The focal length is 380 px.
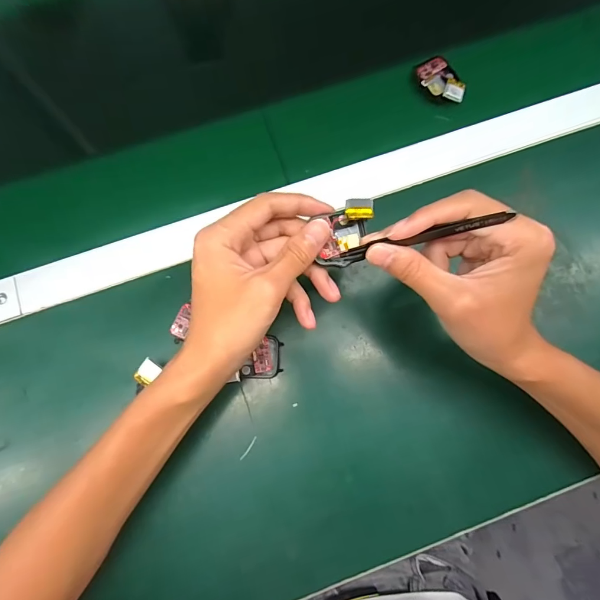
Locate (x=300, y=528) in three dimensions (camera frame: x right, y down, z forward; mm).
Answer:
(0, 188, 311)

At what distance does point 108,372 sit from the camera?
0.347m

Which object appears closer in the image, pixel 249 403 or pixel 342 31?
pixel 249 403

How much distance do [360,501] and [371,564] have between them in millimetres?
47

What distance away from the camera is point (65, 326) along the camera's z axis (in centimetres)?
34.8

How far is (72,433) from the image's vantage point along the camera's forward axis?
32.8 centimetres

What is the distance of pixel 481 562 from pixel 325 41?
1691 millimetres

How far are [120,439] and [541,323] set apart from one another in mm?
360

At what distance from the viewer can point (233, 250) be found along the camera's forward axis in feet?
0.803

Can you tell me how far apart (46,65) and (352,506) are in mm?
806

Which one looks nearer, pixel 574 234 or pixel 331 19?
pixel 574 234

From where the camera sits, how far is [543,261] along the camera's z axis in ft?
0.740

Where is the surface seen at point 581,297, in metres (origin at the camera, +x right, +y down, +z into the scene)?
(0.263, -0.002, 0.354)

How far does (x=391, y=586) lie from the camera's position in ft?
1.461

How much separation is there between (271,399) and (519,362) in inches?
7.66

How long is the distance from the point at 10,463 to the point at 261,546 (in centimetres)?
22.1

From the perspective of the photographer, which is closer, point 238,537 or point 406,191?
point 238,537

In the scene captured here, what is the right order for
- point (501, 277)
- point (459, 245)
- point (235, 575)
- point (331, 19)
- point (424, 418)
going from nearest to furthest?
1. point (501, 277)
2. point (459, 245)
3. point (235, 575)
4. point (424, 418)
5. point (331, 19)

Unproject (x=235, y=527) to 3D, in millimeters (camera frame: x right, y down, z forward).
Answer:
(-52, 184, 306)

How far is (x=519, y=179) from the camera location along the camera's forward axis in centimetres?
37.1

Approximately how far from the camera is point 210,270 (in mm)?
239

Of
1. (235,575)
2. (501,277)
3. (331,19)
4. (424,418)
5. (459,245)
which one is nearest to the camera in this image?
(501,277)

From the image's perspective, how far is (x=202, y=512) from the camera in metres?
0.310
